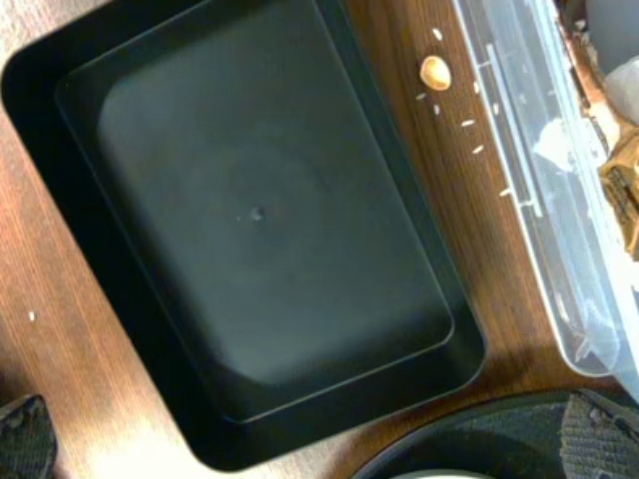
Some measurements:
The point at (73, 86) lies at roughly 12.3 inches from the camera.
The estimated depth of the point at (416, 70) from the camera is 12.0 inches.
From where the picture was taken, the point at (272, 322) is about 13.3 inches away.
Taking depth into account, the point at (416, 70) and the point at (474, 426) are 8.9 inches apart.
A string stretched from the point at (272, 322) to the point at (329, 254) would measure 2.3 inches.
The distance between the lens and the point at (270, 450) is 12.9 inches.
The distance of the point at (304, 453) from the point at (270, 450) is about 1.5 inches.
